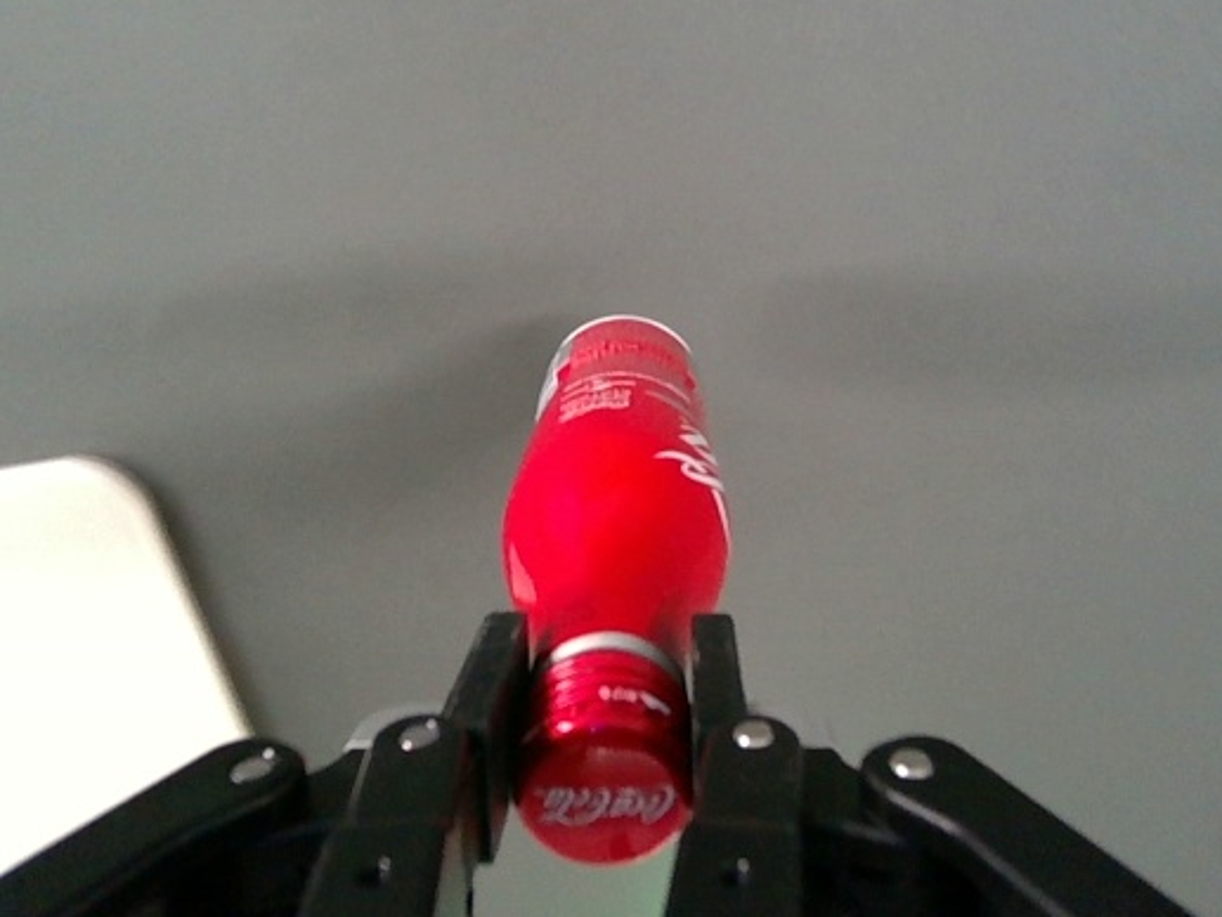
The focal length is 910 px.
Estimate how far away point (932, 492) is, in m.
0.436
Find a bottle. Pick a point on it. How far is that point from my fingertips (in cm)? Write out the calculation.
Where the fingertips would meet: at (596, 664), depth ~ 15.5 cm
Bottle: at (613, 537), depth ~ 17.1 cm
Ahead = object depth - fingertip depth = 17.1 - 15.5 = 1.6 cm
Right of the fingertips ~ 0.2 cm
Down from the fingertips ~ -1.8 cm
Distance = sqrt(ahead**2 + right**2 + down**2) = sqrt(1.6**2 + 0.2**2 + (-1.8)**2) = 2.4 cm
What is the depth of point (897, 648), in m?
0.463
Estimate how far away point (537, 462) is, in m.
0.196
